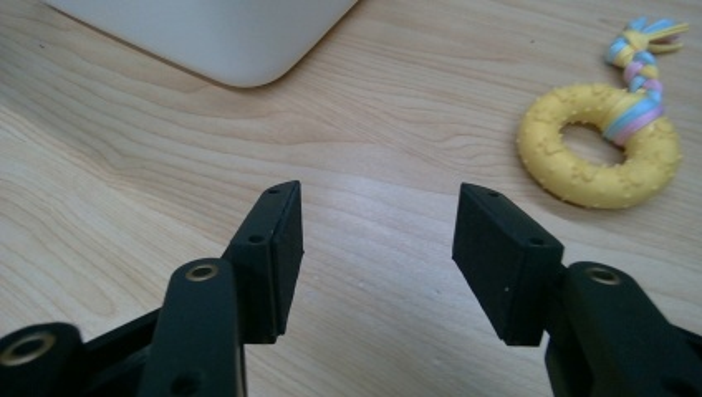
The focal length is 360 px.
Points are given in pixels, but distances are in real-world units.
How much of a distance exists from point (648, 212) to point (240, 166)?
0.661 feet

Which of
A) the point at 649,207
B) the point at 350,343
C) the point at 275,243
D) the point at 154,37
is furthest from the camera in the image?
the point at 154,37

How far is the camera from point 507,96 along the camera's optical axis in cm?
20.7

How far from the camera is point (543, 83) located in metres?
0.21

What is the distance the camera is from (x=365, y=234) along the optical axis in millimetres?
170

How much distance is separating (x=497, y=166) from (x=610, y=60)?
105 millimetres

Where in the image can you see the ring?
[601,144]

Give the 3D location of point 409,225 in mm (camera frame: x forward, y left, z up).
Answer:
(171, -28, -13)

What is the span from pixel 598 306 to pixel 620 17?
263mm

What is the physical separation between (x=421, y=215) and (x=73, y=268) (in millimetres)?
168

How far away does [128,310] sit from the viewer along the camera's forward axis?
6.26 inches

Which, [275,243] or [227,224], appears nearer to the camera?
[275,243]

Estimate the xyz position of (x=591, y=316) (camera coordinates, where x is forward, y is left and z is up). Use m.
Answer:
(0.059, -0.040, -0.020)

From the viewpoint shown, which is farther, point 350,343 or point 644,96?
point 644,96

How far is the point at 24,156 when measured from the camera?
0.20 meters

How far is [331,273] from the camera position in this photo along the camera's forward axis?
0.529ft

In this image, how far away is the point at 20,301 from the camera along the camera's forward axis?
164mm

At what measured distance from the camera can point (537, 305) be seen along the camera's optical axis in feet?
0.25
